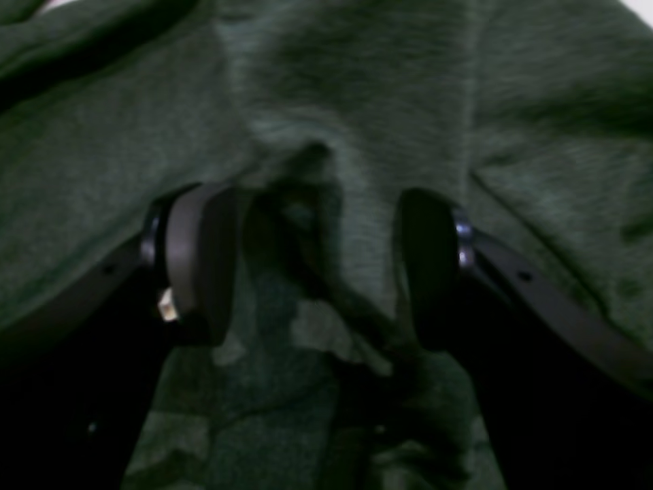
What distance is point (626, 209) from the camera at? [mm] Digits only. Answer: 118
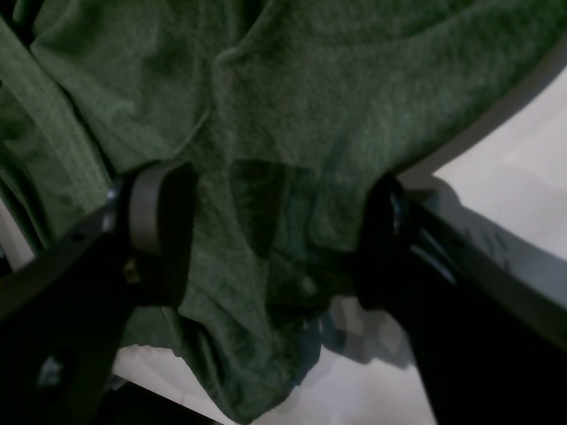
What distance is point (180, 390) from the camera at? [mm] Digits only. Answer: 250
